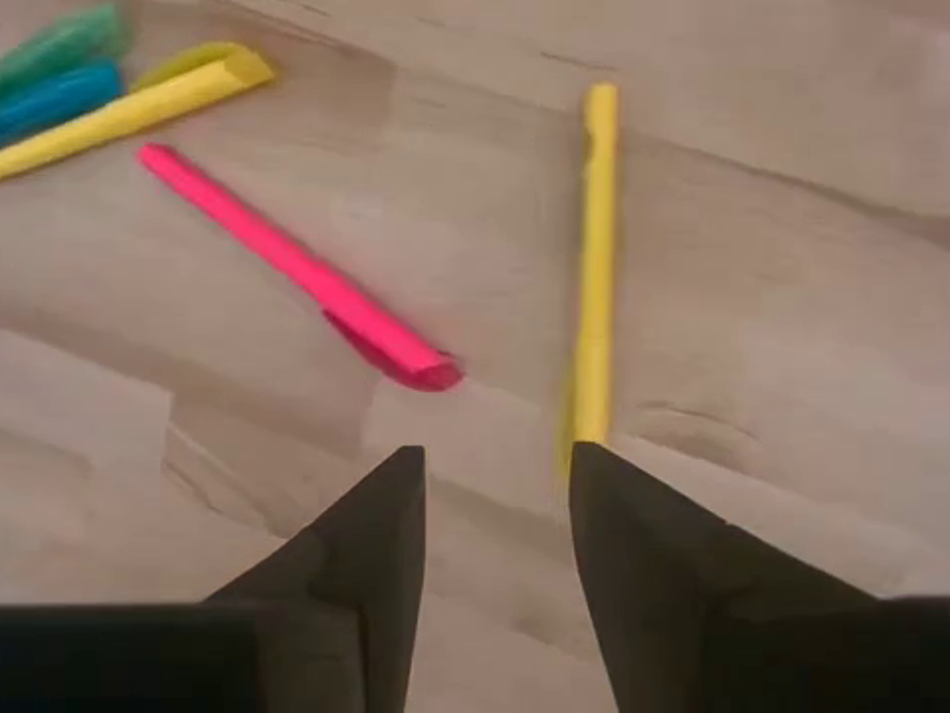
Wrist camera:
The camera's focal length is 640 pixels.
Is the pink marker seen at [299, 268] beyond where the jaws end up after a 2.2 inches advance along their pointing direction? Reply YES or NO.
YES.

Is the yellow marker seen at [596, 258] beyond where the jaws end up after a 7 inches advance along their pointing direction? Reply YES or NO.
NO.

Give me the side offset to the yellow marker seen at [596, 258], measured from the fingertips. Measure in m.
right: 0.038

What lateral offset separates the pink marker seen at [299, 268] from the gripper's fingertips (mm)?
left: 59

